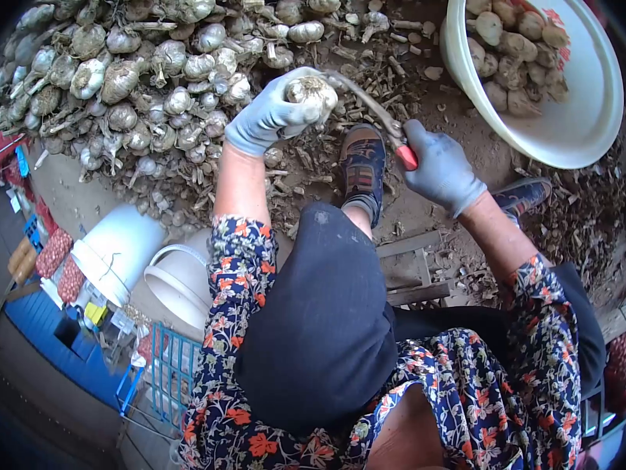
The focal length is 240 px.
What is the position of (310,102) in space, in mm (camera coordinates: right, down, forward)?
(-3, -140, 228)

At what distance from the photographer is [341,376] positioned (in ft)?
0.452

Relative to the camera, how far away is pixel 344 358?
0.145m

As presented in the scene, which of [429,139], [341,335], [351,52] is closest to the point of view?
[341,335]

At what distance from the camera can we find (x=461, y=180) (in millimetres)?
238

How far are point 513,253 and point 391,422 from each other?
0.226m

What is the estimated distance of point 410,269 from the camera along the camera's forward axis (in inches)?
25.53

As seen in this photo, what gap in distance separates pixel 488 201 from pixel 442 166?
7.4 centimetres

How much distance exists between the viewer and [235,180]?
285 mm

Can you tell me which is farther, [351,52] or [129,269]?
[129,269]

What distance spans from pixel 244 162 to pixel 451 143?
0.833ft

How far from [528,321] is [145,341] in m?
3.887

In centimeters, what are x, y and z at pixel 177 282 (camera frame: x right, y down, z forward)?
(-38.9, 13.4, 60.2)

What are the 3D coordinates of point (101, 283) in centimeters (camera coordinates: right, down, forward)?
(-70.3, 15.2, 55.7)

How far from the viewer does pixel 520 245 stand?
0.669ft

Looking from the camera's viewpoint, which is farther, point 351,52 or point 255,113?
point 351,52

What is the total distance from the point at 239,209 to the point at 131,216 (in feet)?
2.237

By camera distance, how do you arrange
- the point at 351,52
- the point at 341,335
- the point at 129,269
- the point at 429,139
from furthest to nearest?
the point at 129,269
the point at 351,52
the point at 429,139
the point at 341,335

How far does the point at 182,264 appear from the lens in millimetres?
648

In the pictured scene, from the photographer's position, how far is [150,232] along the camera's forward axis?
28.84 inches

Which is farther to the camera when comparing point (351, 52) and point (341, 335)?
point (351, 52)

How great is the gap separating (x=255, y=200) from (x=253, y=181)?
0.083 ft

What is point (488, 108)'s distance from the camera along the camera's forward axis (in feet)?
0.544
